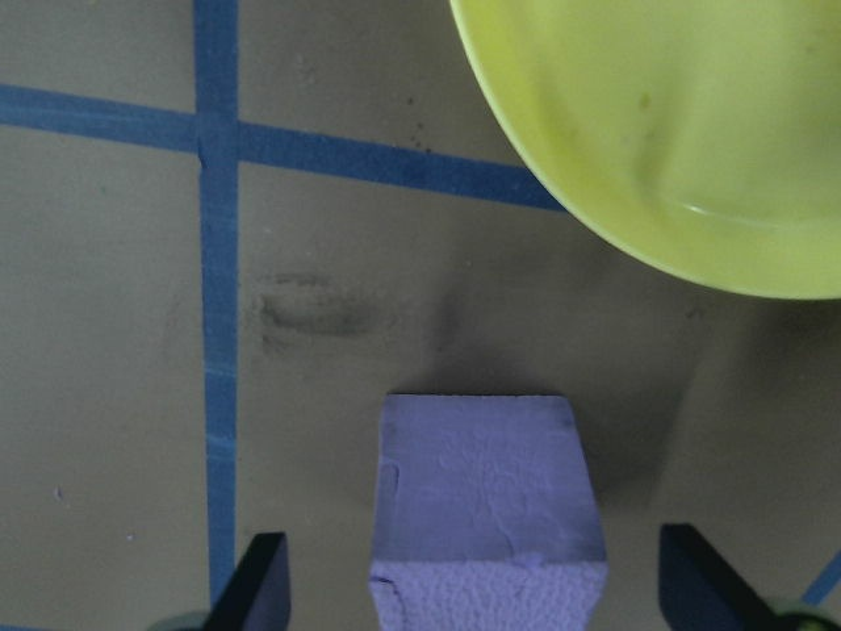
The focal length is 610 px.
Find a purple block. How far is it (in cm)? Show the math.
Location: (486, 498)
Edges: (375, 512), (598, 512)
Size in pixels = 598 − 375 = 223 px
Actual size ≈ 5.6 cm
Depth = focal length × actual size / size in pixels = 610 × 5.6 / 223 = 15.3 cm
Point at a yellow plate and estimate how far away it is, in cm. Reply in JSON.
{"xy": [683, 118], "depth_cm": 14.4}
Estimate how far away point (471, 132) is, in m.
0.152
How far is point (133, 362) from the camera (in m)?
0.190
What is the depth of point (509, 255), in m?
0.169
